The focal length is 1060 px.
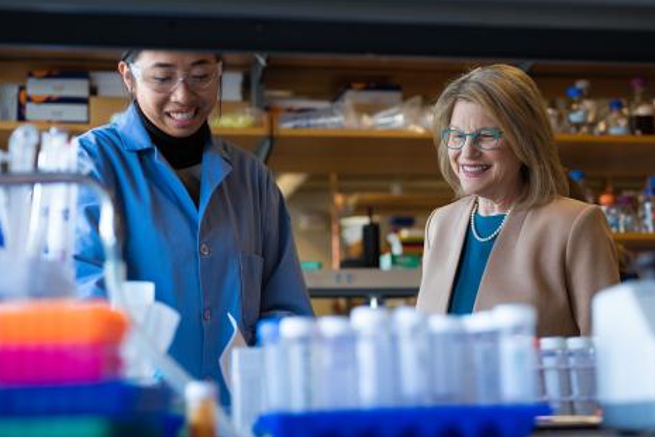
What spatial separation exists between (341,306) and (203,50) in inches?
187

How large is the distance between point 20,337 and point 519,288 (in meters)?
1.42

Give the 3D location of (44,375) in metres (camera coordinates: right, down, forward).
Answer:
(-0.24, 0.13, 0.91)

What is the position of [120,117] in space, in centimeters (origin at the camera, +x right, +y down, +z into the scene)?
(-42, -21, 217)

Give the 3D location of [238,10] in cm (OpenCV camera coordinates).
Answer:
(-7, -15, 79)

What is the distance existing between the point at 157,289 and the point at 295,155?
2187 mm

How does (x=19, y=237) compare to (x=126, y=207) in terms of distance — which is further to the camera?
(x=126, y=207)

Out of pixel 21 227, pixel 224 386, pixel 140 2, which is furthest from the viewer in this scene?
pixel 224 386

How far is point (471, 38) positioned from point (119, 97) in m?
3.16

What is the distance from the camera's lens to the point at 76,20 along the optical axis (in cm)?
79

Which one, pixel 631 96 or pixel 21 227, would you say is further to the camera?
pixel 631 96

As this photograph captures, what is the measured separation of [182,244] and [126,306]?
2.79 ft

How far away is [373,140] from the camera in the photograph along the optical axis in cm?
393

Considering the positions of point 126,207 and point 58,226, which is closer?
point 58,226

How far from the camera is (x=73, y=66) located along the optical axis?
397 centimetres

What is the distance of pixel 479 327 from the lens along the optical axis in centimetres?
110

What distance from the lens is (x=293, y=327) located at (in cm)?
106

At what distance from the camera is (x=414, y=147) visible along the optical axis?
4.04 meters

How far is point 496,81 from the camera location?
2316 millimetres

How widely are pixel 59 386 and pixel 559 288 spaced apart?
4.72 ft

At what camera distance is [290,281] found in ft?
7.10

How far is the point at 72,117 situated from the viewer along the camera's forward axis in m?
3.81

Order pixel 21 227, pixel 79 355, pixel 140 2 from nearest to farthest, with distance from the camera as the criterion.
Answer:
pixel 140 2 → pixel 79 355 → pixel 21 227
